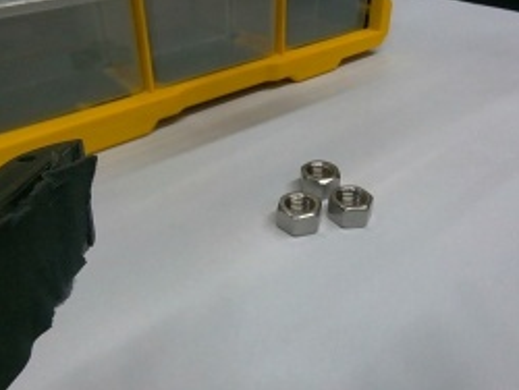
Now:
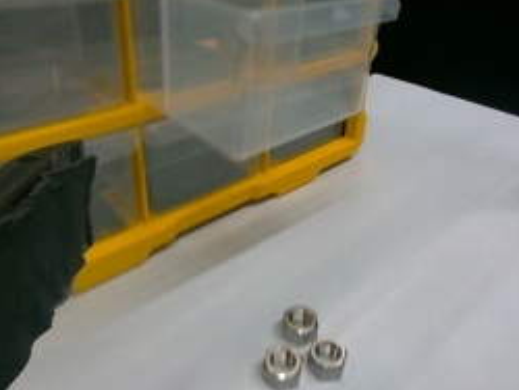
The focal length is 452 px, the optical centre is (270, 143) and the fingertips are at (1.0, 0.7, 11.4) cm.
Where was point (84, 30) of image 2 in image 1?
out of view
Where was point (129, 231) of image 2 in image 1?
[133, 97]
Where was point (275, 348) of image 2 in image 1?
[291, 194]
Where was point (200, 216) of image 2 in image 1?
[210, 93]
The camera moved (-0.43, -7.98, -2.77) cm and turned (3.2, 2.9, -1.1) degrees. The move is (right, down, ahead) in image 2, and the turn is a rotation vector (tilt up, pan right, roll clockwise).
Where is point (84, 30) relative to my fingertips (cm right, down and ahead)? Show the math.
Same point in image 1: out of view, so can't triangulate
Depth by eye ≈ 25.5 cm
Right of the camera ≈ -10.6 cm
Down from the camera ≈ -6.5 cm
From the fingertips = (right, down, depth) - fingertips = (-10.6, -6.5, 25.5) - (1.0, 0.7, 11.4) = (-11.6, -7.2, 14.1) cm
If I closed now, would that point be between the fingertips? no
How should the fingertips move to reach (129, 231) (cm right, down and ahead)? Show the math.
Same point in image 1: (133, 97)
Lens distortion: small
With the camera's turn undone = (133, 97) rotated by (-3.2, -2.9, 1.1) degrees = (109, 119)
Shift in y = 119 - 231 = -112 px
Pixels from centre = 119 - 143 = -24 px
Depth = (focal length × move down - pixels from centre × move ahead) / shift = (452 × (-7.98) - (-24) × (-2.77)) / (-112) = (-3606.96 - 66.48) / (-112) = -3673.44 / (-112) = 32.8 cm
Right of the camera = (x - centre x) × depth / focal length = (129 - 270) × 32.8 / 452 = -10.2 cm
Down from the camera = (y - centre y) × depth / focal length = (231 - 143) × 32.8 / 452 = 6.4 cm
From the fingertips = (right, down, depth) - fingertips = (-10.2, 6.4, 32.8) - (1.0, 0.7, 11.4) = (-11.2, 5.7, 21.4) cm
If I closed now, would that point be between the fingertips? no
